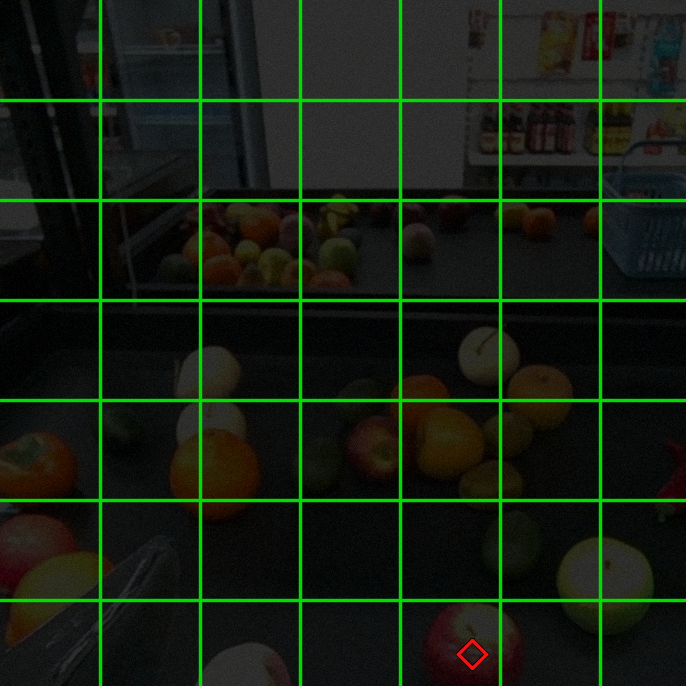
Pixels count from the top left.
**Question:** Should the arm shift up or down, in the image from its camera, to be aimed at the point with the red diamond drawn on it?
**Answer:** Down

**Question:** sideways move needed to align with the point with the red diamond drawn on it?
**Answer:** Right 52 millimeters

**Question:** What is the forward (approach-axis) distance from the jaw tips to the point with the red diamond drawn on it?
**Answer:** 276 millimeters

